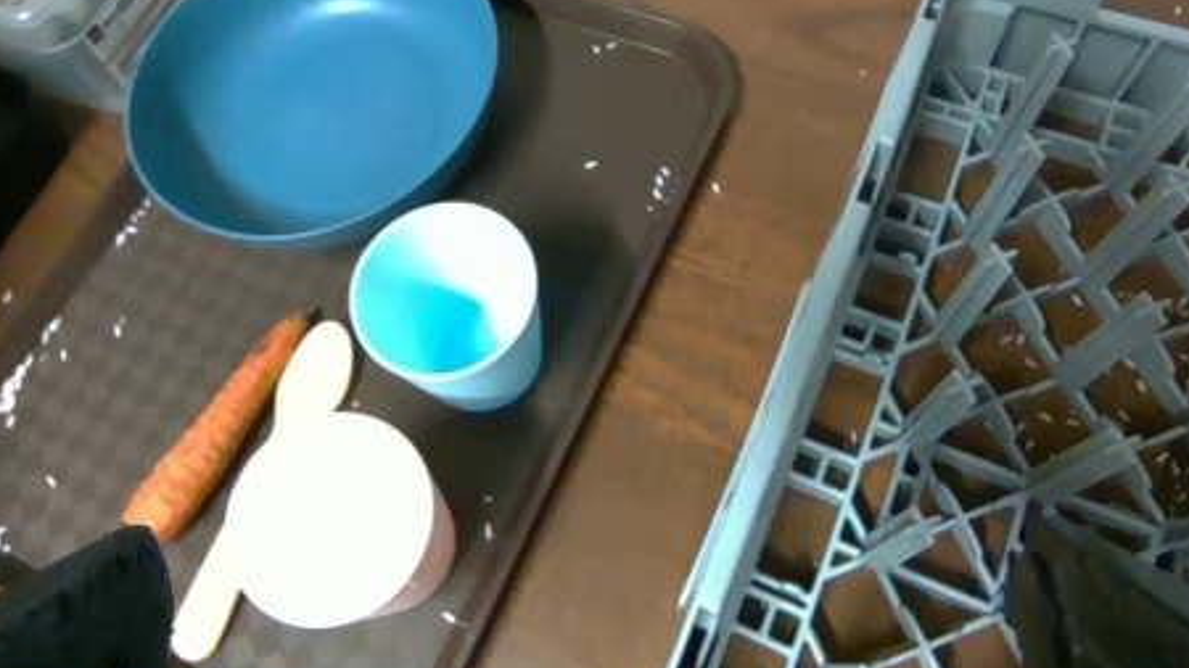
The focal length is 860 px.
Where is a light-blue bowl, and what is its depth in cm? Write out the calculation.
Location: (313, 75)
Edge pixels: (139, 68), (487, 102)
Span in pixels = √((487 − 139)² + (102 − 68)²) = 350 px
Real span ≈ 19.1 cm
Distance from the camera = focal length × real span ÷ span in pixels = 860 × 19.1 ÷ 350 = 46.9 cm
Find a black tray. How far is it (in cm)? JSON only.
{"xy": [619, 80], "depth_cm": 47.8}
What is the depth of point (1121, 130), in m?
0.41
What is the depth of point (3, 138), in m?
0.47
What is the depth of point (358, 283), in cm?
34.5
